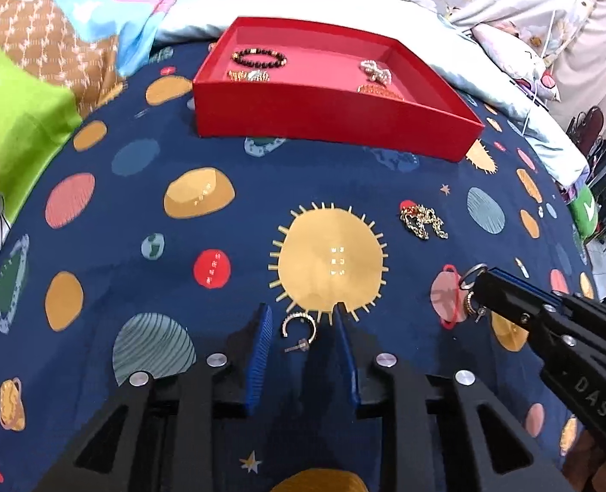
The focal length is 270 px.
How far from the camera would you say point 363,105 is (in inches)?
6.48

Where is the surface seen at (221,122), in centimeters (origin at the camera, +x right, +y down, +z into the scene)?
(-5.8, -8.9, 16.9)

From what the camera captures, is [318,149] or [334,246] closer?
[334,246]

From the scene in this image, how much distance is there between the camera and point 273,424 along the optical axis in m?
0.100

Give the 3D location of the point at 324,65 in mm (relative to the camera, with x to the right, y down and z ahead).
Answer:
(28, -230, 280)

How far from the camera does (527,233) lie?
19.7cm

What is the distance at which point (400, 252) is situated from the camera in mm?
158

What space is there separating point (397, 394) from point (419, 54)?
46.9cm

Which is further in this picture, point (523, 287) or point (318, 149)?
point (318, 149)

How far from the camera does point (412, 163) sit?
0.651 feet

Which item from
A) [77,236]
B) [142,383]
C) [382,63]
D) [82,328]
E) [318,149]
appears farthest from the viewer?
[382,63]

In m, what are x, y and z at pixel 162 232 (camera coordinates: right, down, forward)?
(-0.080, -0.008, 0.136)

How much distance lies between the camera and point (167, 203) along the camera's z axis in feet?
0.480

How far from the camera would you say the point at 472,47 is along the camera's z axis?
66.6cm

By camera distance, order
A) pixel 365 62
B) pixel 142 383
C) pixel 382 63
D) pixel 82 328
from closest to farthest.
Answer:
pixel 142 383 → pixel 82 328 → pixel 365 62 → pixel 382 63

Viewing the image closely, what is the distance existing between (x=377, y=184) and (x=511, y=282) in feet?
0.370

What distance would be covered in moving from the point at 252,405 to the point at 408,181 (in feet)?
0.602

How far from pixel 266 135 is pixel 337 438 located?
199 millimetres

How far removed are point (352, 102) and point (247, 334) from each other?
0.159m

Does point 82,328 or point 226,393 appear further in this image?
point 82,328

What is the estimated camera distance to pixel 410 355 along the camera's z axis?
0.126m

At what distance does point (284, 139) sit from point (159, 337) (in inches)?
6.23

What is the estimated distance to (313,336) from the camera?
0.409 ft
